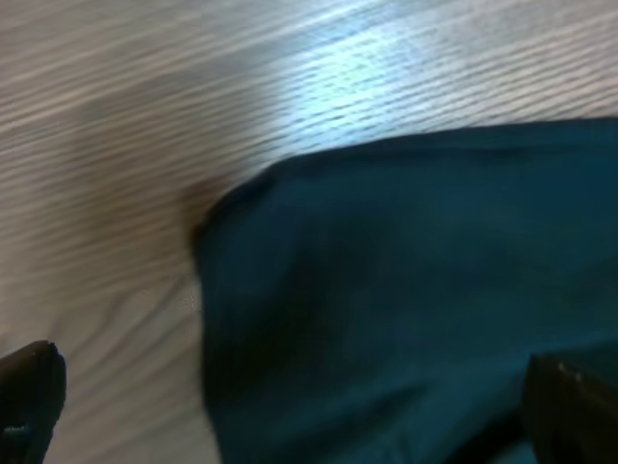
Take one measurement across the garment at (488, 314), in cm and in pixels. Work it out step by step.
Physical size ≈ 15.6 cm
Opposite edges: (478, 129), (495, 424)
Apparent size = sqrt((495 - 478)^2 + (424 - 129)^2) = 295 px
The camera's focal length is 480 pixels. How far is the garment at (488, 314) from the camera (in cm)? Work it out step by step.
Depth = focal length * physical size / apparent size = 480 * 15.6 / 295 = 25.4 cm
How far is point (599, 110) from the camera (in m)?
0.234
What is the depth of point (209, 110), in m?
0.223
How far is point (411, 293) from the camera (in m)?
0.239
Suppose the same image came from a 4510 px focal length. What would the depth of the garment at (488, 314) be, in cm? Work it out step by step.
Depth = focal length * physical size / apparent size = 4510 * 15.6 / 295 = 238.5 cm
